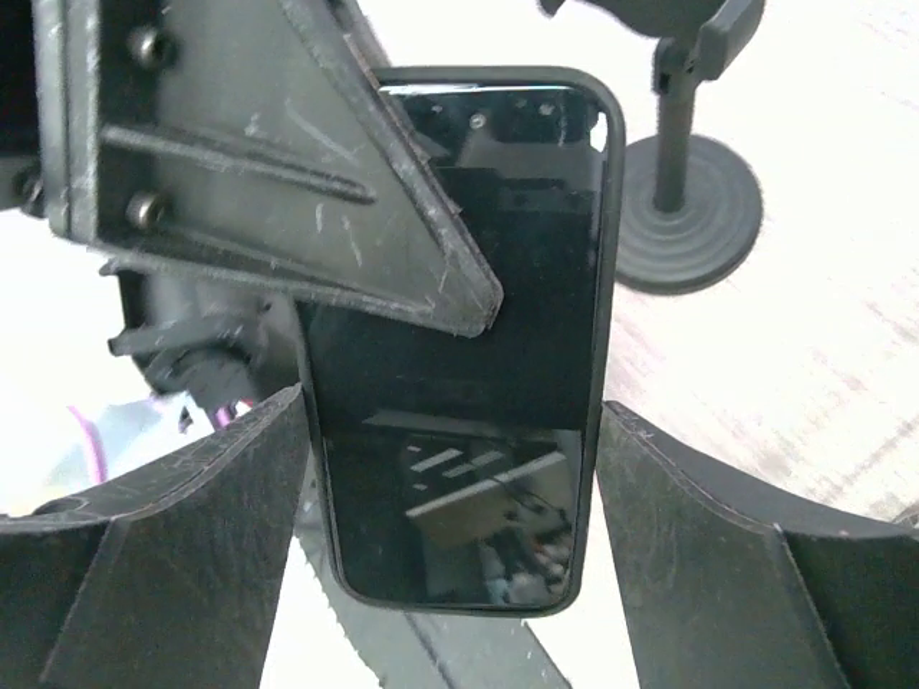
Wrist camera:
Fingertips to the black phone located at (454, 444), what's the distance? Estimated at 0.3 in.
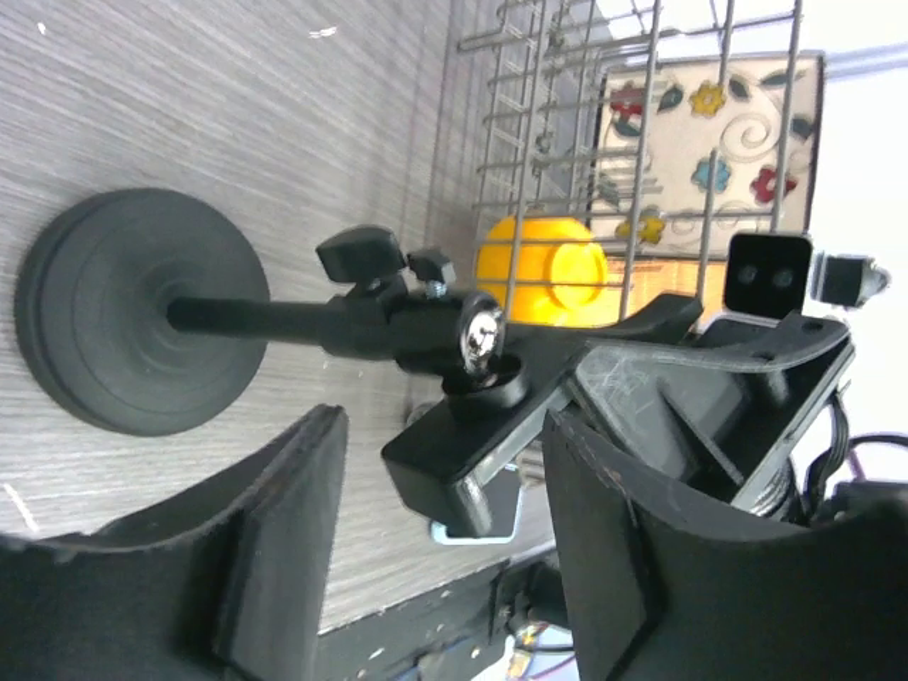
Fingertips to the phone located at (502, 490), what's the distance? Estimated at 16.8 in.
